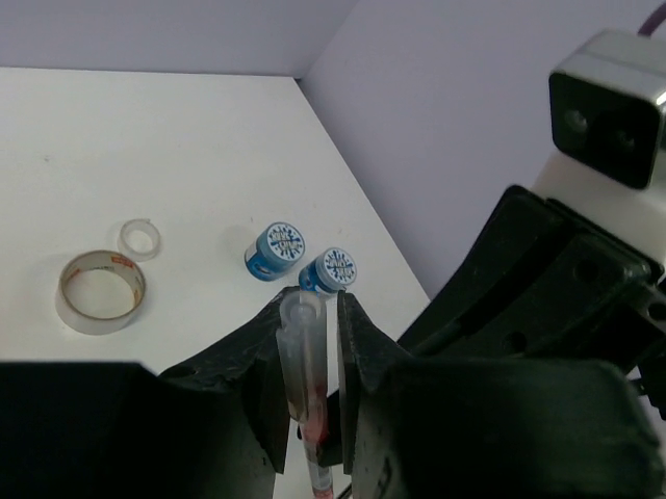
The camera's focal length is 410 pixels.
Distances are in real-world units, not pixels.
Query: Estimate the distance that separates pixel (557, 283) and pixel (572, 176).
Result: about 4.9 centimeters
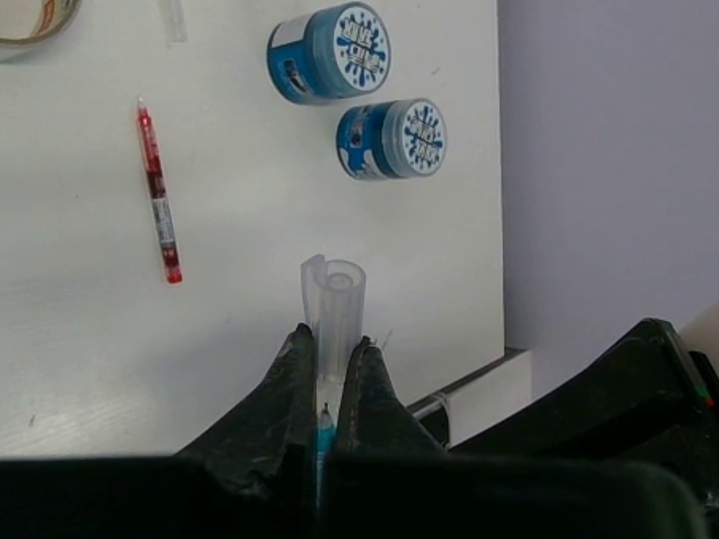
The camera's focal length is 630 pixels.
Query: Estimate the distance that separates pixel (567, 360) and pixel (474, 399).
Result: about 14.5 centimeters
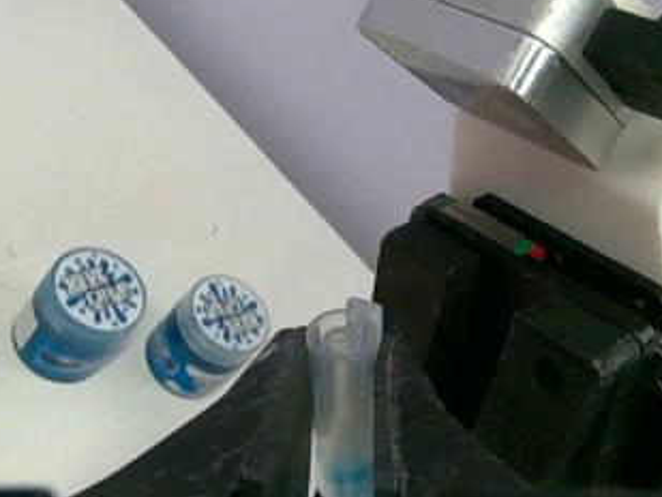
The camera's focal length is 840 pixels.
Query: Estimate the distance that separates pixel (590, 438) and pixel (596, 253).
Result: about 3.7 centimeters
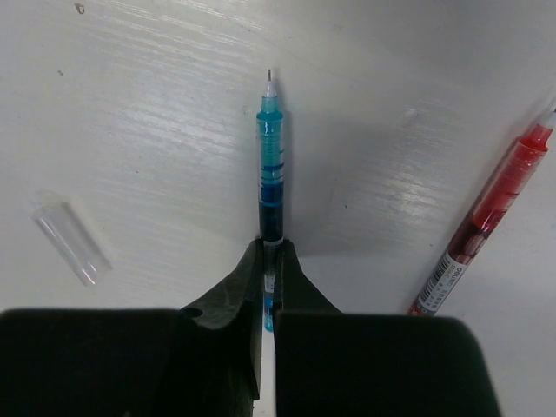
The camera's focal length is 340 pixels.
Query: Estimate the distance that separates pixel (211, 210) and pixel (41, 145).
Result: about 6.7 centimeters
